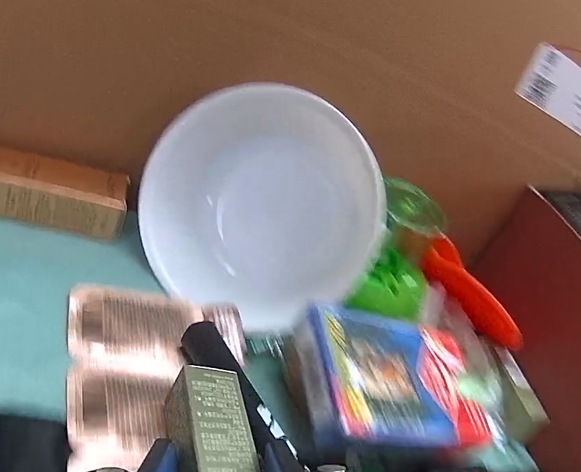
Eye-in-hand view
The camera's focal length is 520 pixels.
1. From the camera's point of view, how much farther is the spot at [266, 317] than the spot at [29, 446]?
97 mm
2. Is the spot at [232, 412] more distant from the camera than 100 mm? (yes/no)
Yes
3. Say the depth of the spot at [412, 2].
243 mm
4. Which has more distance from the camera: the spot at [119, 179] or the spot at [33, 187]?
The spot at [119, 179]
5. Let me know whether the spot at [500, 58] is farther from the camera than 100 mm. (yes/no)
Yes
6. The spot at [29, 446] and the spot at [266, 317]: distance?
125 mm
